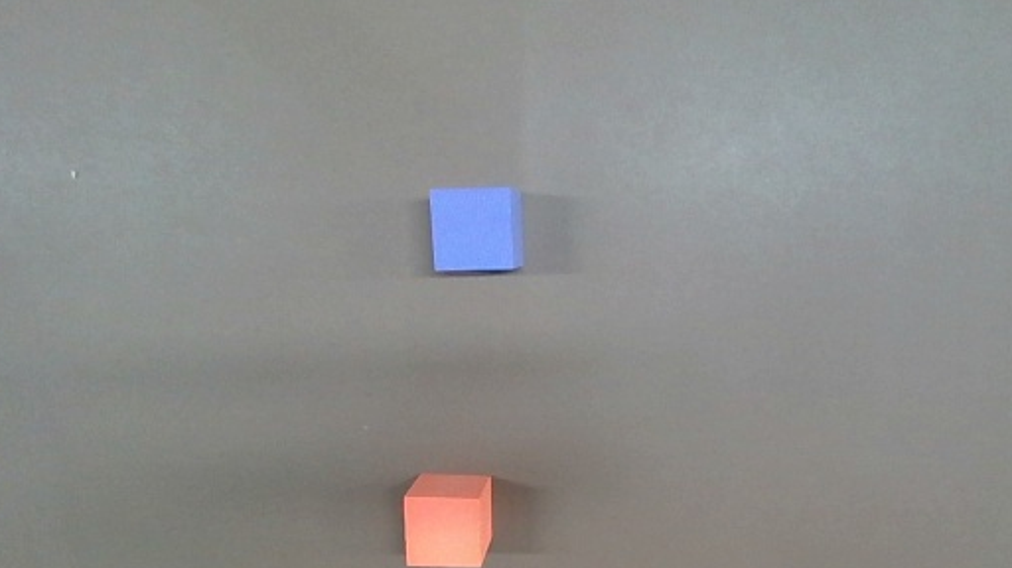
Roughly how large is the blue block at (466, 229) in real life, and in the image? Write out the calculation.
Physical size ~ 6.5 cm
Edges: (433, 229), (521, 229)
Apparent size = 521 - 433 = 88 px
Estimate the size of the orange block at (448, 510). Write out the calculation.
Physical size ~ 7.6 cm
Edges: (448, 476), (448, 567)
Apparent size = 567 - 476 = 91 px
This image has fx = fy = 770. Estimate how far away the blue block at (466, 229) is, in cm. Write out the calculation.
Distance = focal length * physical size / apparent size = 770 * 6.5 / 88 = 56.9 cm
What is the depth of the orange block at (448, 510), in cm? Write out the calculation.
Distance = focal length * physical size / apparent size = 770 * 7.6 / 91 = 64.3 cm
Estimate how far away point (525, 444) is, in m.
0.66
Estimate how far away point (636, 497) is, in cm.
67.0
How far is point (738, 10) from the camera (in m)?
0.58
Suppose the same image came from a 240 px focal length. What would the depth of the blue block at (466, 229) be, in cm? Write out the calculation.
Distance = focal length * physical size / apparent size = 240 * 6.5 / 88 = 17.7 cm
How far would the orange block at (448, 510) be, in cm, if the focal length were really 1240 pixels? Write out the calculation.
Distance = focal length * physical size / apparent size = 1240 * 7.6 / 91 = 103.6 cm
